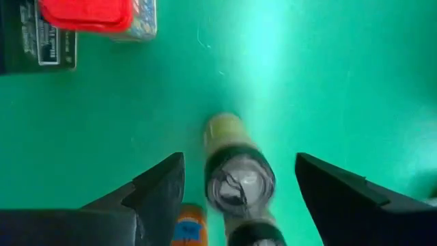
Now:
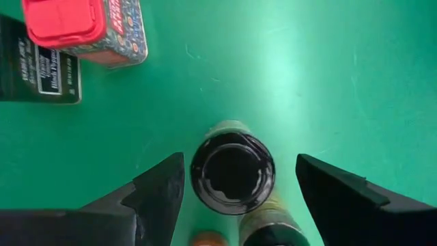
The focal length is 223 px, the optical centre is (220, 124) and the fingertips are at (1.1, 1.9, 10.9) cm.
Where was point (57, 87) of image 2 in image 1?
[55, 55]
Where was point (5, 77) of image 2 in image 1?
[8, 49]
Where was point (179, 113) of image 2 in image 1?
[179, 99]
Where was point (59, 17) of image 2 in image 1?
[81, 2]
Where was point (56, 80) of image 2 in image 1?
[54, 48]
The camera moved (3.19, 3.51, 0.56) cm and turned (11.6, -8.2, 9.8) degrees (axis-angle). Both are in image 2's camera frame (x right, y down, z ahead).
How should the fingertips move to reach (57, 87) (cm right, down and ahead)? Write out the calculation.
Match in image 1: (55, 55)
Lens distortion: small
With the camera's turn undone = (55, 55) rotated by (-11.6, 8.2, -9.8) degrees = (99, 129)
Disparity in x = 99 - 57 = 42 px
Pixels from centre = 99 - 220 = -121 px
Depth = (focal length * move right - pixels from centre * move ahead) / disparity = (223 * 3.19 - (-121) * 0.56) / 42 = (711.37 - (-67.76)) / 42 = 779.13 / 42 = 18.6 cm
Right of the camera ~ -13.8 cm
Down from the camera ~ -3.2 cm
Offset = (right, down, depth) - fingertips = (-13.8, -3.2, 18.6) - (1.1, 1.9, 10.9) = (-14.9, -5.1, 7.7) cm
Between the fingers? no
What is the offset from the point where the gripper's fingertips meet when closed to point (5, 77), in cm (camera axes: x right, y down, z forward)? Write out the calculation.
Match in image 1: (8, 49)
Lens distortion: small
With the camera's turn undone = (8, 49) rotated by (-11.6, 8.2, -9.8) degrees = (62, 131)
Disparity in x = 62 - 5 = 57 px
Pixels from centre = 62 - 220 = -158 px
Depth = (focal length * move right - pixels from centre * move ahead) / disparity = (223 * 3.19 - (-158) * 0.56) / 57 = (711.37 - (-88.48)) / 57 = 799.85 / 57 = 14.0 cm
Right of the camera ~ -13.7 cm
Down from the camera ~ -3.0 cm
Offset = (right, down, depth) - fingertips = (-13.7, -3.0, 14.0) - (1.1, 1.9, 10.9) = (-14.8, -4.9, 3.1) cm
Between the fingers? no
